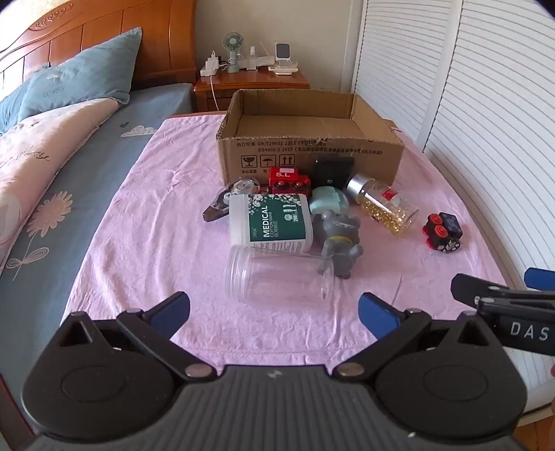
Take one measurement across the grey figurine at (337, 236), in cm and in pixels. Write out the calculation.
Real span ~ 6.7 cm
Edges: (335, 213), (341, 277)
Apparent span = sqrt((341 - 335)**2 + (277 - 213)**2) = 64 px
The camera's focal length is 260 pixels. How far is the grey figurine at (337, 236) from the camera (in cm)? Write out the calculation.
Depth = focal length * real span / apparent span = 260 * 6.7 / 64 = 27.2 cm
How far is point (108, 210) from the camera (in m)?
0.322
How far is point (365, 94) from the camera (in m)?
1.129
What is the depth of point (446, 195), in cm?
36.0
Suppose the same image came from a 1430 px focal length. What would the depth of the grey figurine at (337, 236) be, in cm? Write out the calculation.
Depth = focal length * real span / apparent span = 1430 * 6.7 / 64 = 149.7 cm
